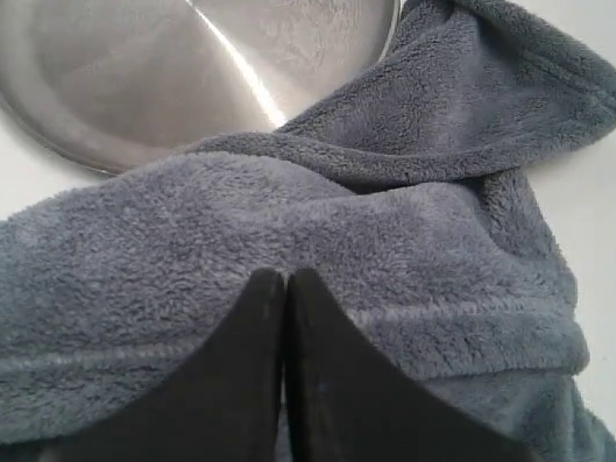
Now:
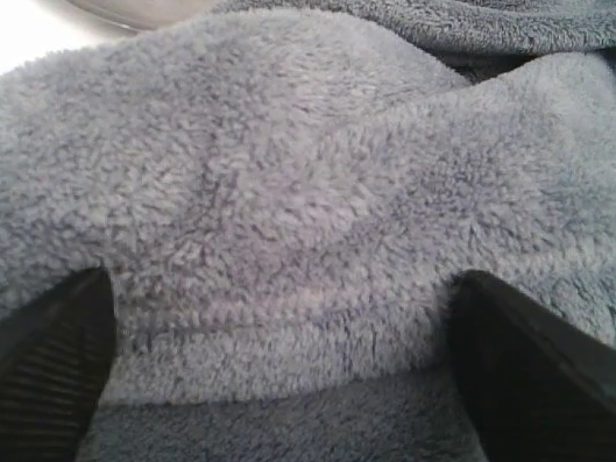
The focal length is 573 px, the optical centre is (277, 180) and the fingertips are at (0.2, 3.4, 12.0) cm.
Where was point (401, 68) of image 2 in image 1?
[309, 189]
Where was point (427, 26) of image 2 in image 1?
[331, 166]
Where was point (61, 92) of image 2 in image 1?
[68, 211]
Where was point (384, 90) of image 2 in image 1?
[294, 201]
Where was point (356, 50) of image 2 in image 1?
[274, 175]
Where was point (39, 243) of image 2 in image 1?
[41, 292]
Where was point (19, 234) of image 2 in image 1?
[29, 289]
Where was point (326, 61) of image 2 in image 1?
[249, 182]
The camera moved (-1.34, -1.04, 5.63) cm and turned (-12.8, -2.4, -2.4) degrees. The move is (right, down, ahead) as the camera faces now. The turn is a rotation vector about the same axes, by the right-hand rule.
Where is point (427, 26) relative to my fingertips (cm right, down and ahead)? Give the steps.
Same point in image 1: (331, 166)
Lens distortion: small
Without the rotation = (331, 166) rotated by (12.8, 2.4, 2.4) degrees = (361, 38)
Shift in x = 361 − 427 = -66 px
Pixels from centre = 361 − 277 = 84 px
Depth = (focal length × move right − pixels from centre × move ahead) ÷ shift = (573 × (-1.34) − 84 × 5.63) ÷ (-66) = (-767.82 − 472.92) ÷ (-66) = -1240.74 ÷ (-66) = 18.8 cm
Right of the camera = (x − centre x) × depth ÷ focal length = (427 − 277) × 18.8 ÷ 573 = 4.9 cm
Down from the camera = (y − centre y) × depth ÷ focal length = (26 − 180) × 18.8 ÷ 573 = -5.1 cm
From the fingertips = (right, down, depth) − fingertips = (4.9, -5.1, 18.8) − (0.2, 3.4, 12.0) = (4.7, -8.5, 6.8) cm
If I closed now, would that point be between the fingertips? no
